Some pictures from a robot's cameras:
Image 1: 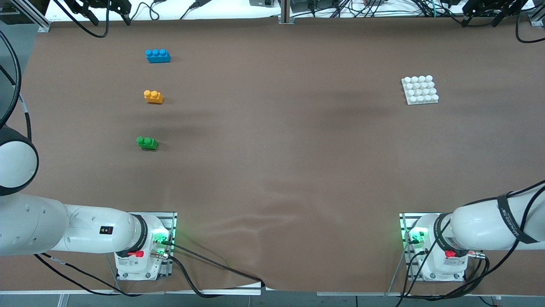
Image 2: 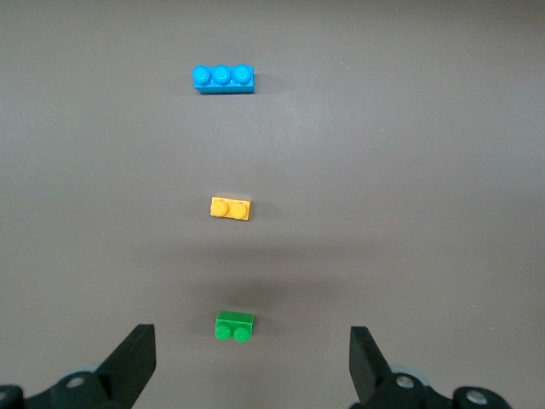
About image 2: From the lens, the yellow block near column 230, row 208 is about 0.536 meters away.
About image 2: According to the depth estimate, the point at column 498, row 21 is 0.541 meters from the camera.
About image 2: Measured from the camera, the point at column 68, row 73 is 0.555 meters away.
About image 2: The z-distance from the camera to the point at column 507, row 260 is 0.586 meters.
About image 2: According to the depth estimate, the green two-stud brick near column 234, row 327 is 0.563 meters from the camera.
